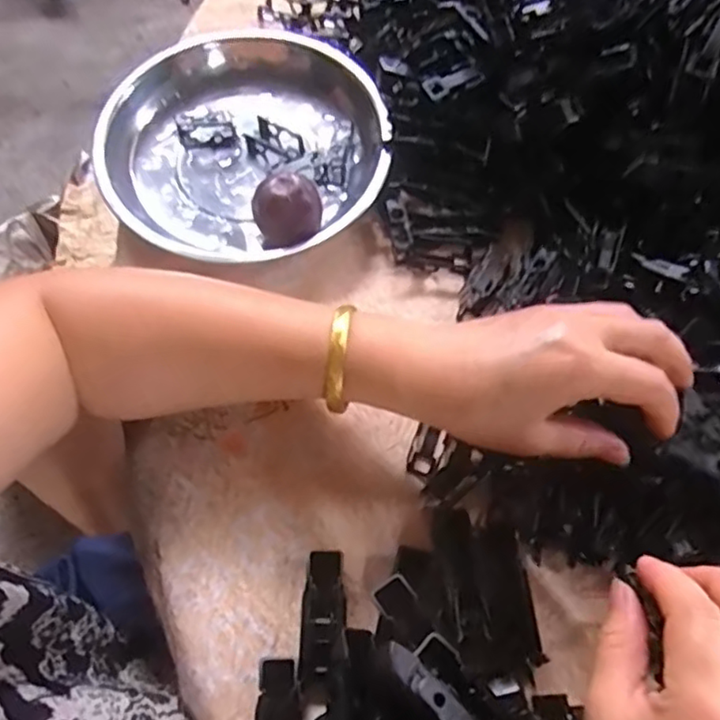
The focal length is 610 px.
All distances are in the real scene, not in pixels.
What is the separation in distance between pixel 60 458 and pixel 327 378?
742mm

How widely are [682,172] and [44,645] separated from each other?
418 millimetres

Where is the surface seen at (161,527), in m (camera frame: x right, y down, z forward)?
(-0.107, 0.091, 0.322)

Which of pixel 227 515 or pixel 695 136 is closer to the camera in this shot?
pixel 227 515

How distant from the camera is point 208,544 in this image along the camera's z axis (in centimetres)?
32.2

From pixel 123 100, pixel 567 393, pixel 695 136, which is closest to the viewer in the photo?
pixel 567 393

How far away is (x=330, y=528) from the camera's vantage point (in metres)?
0.328

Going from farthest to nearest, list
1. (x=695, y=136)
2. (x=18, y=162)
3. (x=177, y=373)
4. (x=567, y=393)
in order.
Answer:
(x=18, y=162) → (x=695, y=136) → (x=177, y=373) → (x=567, y=393)

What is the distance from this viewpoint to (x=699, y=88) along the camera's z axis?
1.217 feet

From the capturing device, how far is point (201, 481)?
0.339 metres

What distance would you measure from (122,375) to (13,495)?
88.6 centimetres

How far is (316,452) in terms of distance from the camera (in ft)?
1.128

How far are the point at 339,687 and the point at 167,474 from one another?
14.5 centimetres

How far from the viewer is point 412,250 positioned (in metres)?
0.404

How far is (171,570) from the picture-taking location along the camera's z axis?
0.315m

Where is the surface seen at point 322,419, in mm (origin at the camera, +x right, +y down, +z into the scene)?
(-22, 35, 351)

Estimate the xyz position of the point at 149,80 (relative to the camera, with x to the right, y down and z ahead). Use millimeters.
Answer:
(-145, -191, 439)

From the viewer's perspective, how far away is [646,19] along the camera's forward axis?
39.0 cm

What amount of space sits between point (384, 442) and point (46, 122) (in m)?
1.492

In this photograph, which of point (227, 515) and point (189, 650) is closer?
point (189, 650)

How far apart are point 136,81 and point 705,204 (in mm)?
371

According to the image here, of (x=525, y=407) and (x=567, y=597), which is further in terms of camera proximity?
(x=567, y=597)

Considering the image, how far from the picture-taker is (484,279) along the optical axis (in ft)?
1.284
